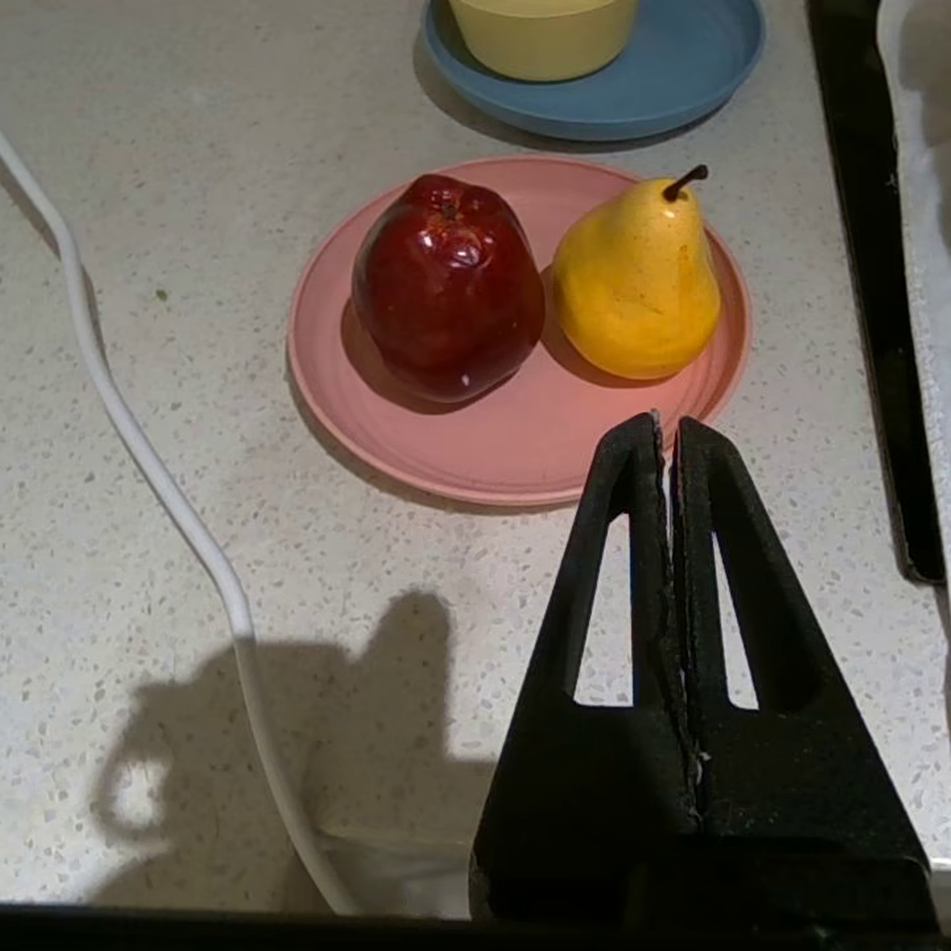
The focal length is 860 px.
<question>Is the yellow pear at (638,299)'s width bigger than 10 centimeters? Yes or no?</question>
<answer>No.</answer>
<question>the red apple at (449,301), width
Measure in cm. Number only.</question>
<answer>7.0</answer>
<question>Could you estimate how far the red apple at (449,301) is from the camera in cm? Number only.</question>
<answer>31.7</answer>
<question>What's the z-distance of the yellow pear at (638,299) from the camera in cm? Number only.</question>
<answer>33.8</answer>
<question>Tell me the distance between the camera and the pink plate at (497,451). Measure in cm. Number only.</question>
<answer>35.9</answer>
